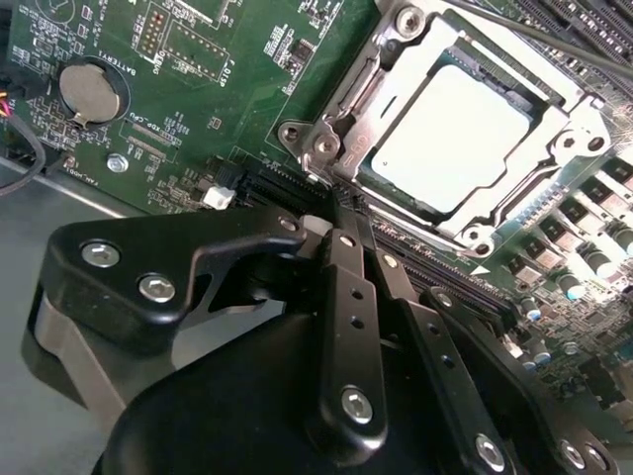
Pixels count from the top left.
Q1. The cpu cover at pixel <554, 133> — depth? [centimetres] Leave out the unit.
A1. 13.2

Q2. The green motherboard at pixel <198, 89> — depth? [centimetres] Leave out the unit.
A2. 13.6

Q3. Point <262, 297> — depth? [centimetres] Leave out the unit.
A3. 10.9

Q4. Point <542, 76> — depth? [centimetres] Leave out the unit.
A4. 12.7

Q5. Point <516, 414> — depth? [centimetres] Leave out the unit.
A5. 8.8

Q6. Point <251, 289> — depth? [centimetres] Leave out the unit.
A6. 10.7

